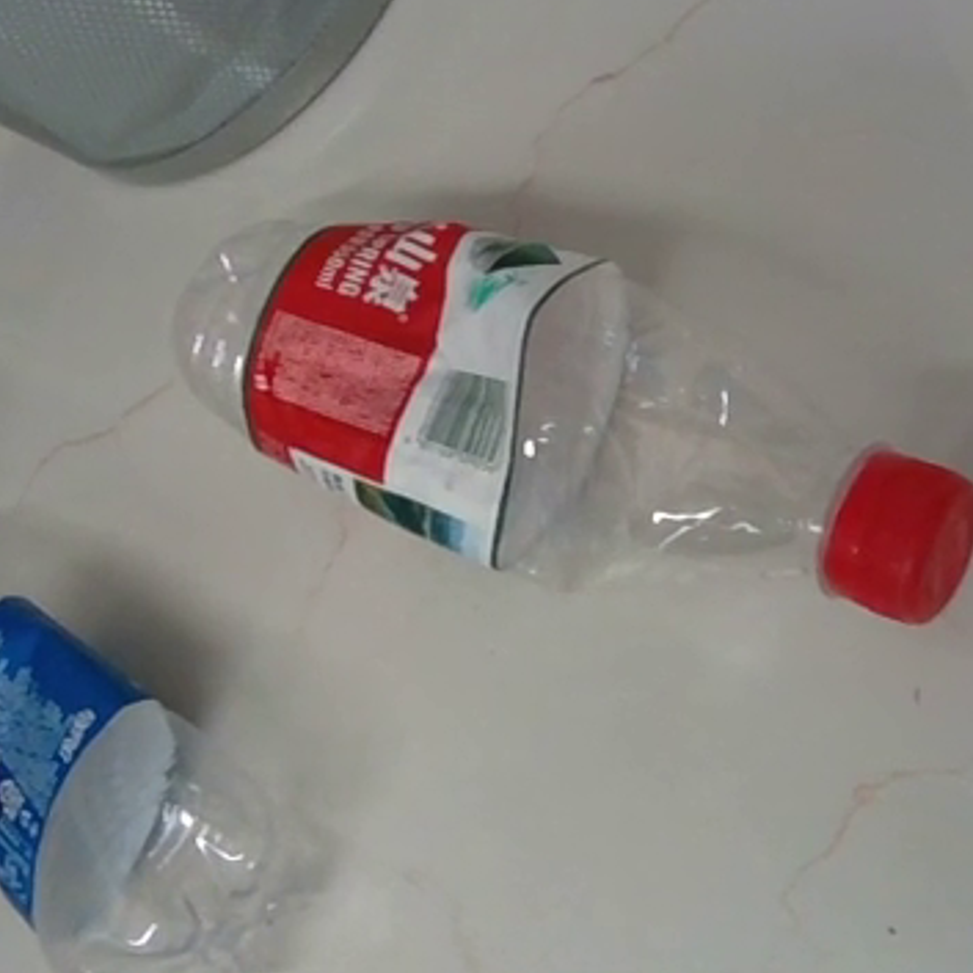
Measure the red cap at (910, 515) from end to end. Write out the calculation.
True size ≈ 3.0 cm
Endpoints: (872, 611), (931, 463)
Apparent size = sqrt((931 - 872)^2 + (611 - 463)^2) = 159 px
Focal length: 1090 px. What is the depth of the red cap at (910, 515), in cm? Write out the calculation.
Depth = focal length * true size / apparent size = 1090 * 3.0 / 159 = 20.6 cm
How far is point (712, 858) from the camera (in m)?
0.24
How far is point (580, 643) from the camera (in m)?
0.28
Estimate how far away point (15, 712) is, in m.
0.32
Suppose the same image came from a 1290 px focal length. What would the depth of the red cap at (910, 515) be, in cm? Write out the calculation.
Depth = focal length * true size / apparent size = 1290 * 3.0 / 159 = 24.3 cm
